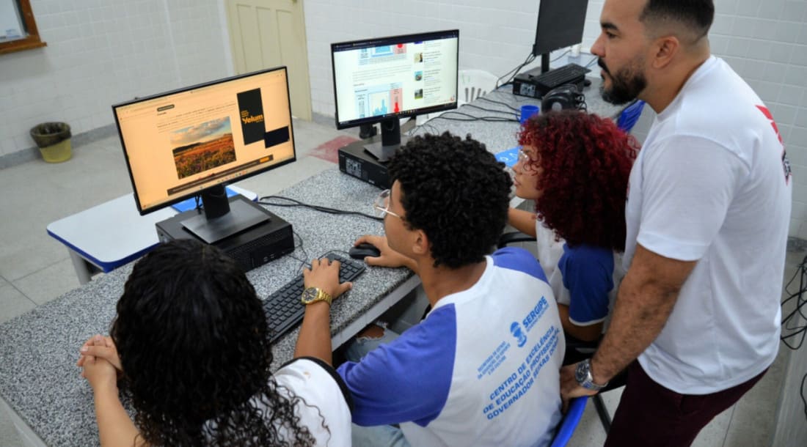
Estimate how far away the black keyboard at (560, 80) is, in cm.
285.2
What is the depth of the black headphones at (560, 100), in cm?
237.1
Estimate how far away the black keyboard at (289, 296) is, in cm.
142.3
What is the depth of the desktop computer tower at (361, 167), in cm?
209.2
